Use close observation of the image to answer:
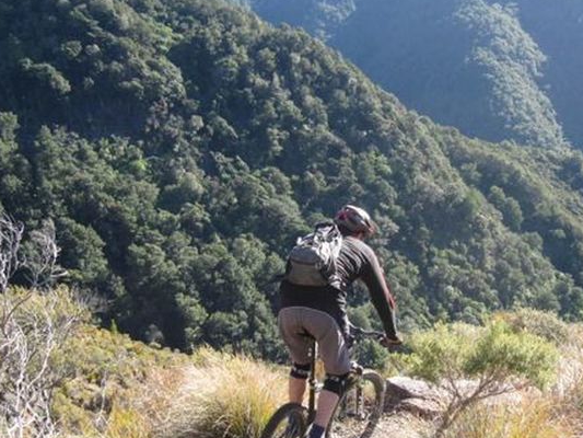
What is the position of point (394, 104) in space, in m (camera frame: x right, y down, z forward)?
(9.33, -10.34, 59.58)

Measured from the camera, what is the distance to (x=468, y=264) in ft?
156

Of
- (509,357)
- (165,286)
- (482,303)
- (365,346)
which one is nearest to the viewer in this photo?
(509,357)

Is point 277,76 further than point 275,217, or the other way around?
point 277,76

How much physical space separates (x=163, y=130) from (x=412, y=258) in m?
20.8

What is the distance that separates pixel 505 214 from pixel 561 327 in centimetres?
4988

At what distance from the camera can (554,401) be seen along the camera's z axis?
15.1 feet

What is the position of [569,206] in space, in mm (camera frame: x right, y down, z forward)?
(28102, -1318, 64700)

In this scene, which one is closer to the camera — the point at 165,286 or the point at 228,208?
the point at 165,286

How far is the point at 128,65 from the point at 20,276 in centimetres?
2262

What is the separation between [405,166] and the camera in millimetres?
53063

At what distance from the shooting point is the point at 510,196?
2355 inches

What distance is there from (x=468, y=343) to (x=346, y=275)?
8.12 ft

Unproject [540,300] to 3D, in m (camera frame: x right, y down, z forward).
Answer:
(18.57, 6.05, 47.49)

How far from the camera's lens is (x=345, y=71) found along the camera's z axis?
196ft

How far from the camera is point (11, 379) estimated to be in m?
8.91

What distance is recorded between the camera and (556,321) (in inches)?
391

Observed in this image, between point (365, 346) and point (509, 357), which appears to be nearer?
point (509, 357)

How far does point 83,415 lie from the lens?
10847 mm

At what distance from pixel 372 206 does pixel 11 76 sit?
27367mm

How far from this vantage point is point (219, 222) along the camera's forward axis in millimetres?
44254

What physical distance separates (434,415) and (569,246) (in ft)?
182

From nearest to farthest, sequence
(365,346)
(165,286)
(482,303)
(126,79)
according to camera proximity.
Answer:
(365,346)
(165,286)
(482,303)
(126,79)
